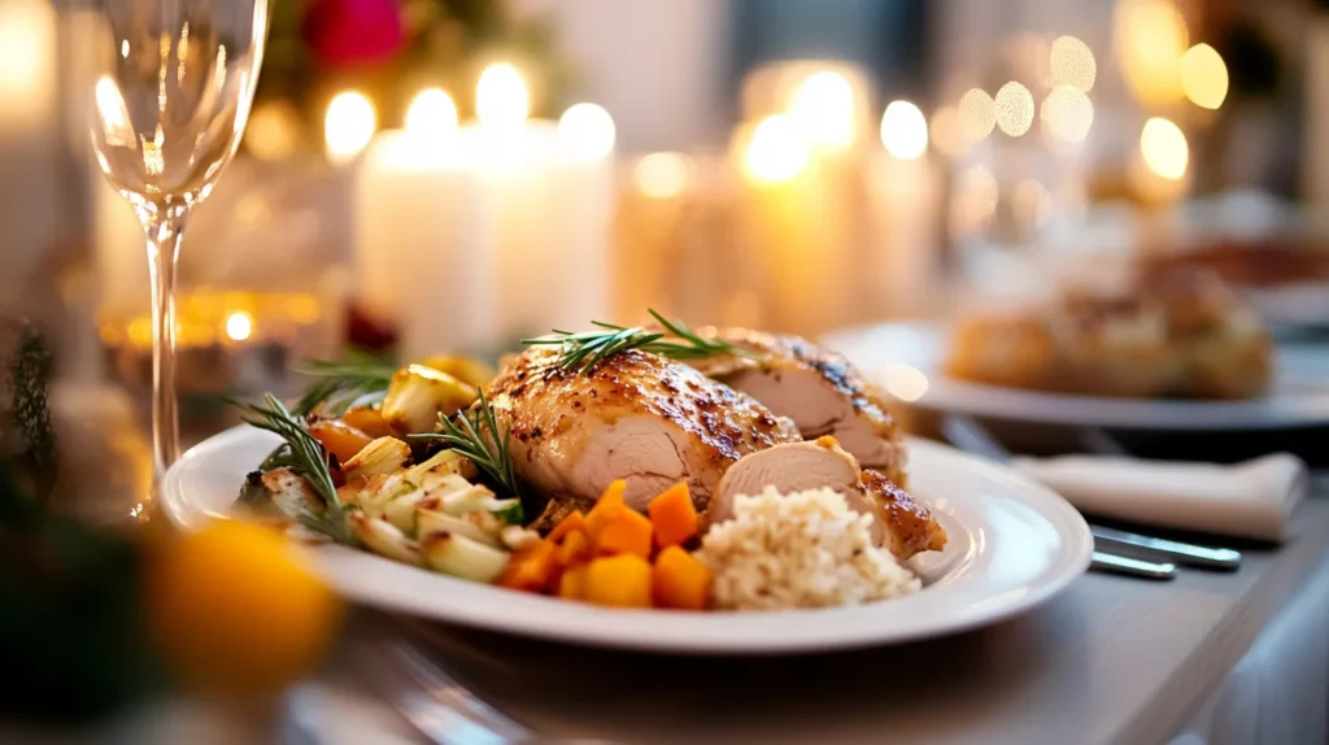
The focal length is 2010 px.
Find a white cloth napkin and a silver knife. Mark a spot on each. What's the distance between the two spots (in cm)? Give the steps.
White cloth napkin: at (1179, 491), depth ~ 74.1 cm
Silver knife: at (1103, 536), depth ~ 71.3 cm
Difference in the image plane ~ 3.7 cm
Depth difference = 74.1 - 71.3 = 2.8 cm
Straight-line distance = sqrt(difference in the image plane**2 + depth difference**2) = sqrt(3.7**2 + 2.8**2) = 4.6 cm
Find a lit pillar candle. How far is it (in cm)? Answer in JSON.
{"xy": [426, 235], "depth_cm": 104.0}
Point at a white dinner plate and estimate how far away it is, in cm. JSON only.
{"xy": [953, 593], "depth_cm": 56.6}
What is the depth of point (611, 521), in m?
0.569
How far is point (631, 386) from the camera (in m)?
0.625
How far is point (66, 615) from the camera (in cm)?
47.3
